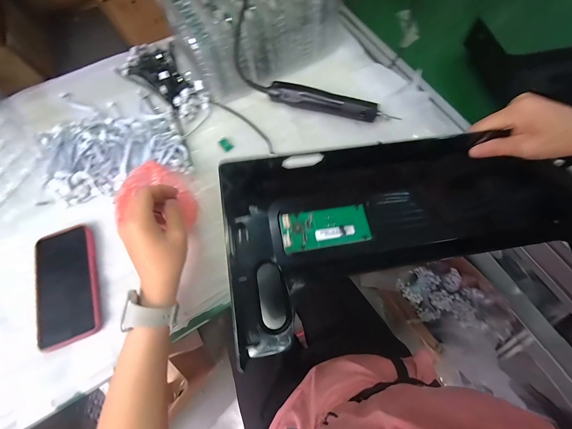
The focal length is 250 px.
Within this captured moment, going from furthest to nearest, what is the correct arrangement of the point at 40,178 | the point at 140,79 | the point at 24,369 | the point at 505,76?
1. the point at 140,79
2. the point at 505,76
3. the point at 40,178
4. the point at 24,369

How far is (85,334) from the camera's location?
335 mm

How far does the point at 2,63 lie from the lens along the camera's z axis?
54.76 inches

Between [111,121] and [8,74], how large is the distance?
5.589ft

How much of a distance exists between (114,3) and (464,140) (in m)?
1.50

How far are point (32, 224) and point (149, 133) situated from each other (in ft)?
0.75

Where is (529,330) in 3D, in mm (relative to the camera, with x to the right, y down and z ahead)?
(867, 414, 892)

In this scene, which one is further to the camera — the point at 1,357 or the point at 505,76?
the point at 505,76

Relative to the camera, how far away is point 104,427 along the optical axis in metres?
0.25

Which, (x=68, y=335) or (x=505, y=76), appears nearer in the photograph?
(x=68, y=335)

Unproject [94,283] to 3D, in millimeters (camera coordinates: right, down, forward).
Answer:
(-275, 99, 359)

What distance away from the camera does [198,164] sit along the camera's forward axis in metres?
0.43

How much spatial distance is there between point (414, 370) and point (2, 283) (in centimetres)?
64.7

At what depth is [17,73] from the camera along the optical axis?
1.44 metres

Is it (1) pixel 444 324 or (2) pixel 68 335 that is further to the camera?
(1) pixel 444 324

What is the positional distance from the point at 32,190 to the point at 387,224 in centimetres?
54.1

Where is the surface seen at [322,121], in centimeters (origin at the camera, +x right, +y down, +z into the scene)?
(6.7, -16.8, 45.1)

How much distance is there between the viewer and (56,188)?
0.40 meters

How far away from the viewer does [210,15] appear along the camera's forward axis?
423 mm

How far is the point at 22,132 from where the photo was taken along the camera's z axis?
17.21 inches

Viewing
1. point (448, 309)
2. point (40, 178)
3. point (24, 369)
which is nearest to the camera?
point (24, 369)

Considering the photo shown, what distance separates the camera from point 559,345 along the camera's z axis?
2.855 ft

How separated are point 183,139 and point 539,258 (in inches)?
25.30
